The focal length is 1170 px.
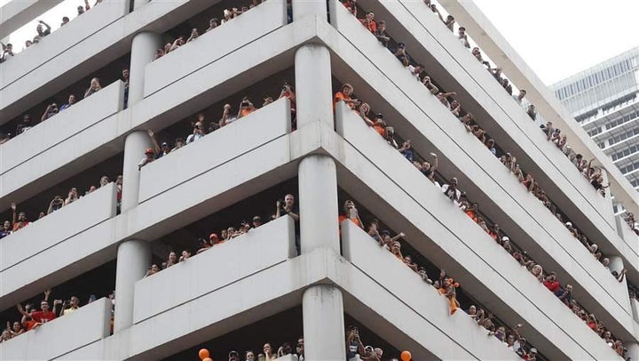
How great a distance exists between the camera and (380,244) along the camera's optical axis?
27016mm

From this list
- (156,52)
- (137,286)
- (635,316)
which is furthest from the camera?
(635,316)

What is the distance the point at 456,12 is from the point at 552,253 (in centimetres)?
872

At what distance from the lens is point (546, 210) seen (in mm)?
37938

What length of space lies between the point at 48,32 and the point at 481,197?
1428 centimetres

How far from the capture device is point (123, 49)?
33875 millimetres

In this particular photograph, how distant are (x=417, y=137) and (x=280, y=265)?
8493mm

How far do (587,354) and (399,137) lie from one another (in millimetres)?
9538

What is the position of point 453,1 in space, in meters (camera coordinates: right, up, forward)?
(4.45, 5.92, 38.81)

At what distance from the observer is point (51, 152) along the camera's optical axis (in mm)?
33031

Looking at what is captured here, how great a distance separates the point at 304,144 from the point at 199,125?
3647mm

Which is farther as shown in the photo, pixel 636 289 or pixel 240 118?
pixel 636 289

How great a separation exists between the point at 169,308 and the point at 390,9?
1155 centimetres

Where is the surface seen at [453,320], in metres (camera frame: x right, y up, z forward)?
(3.32, -3.47, 29.14)

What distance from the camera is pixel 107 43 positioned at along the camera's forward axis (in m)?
33.8

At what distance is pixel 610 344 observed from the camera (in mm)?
38156

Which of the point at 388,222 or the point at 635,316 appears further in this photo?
the point at 635,316

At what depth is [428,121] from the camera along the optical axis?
32.8m

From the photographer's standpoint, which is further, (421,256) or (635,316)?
(635,316)

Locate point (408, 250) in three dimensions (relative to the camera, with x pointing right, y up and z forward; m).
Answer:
(2.37, -1.85, 31.17)

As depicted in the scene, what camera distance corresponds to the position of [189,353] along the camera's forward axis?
92.7ft

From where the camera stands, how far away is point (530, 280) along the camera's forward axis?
34562 mm

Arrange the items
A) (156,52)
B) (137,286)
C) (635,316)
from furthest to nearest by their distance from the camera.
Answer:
(635,316) → (156,52) → (137,286)
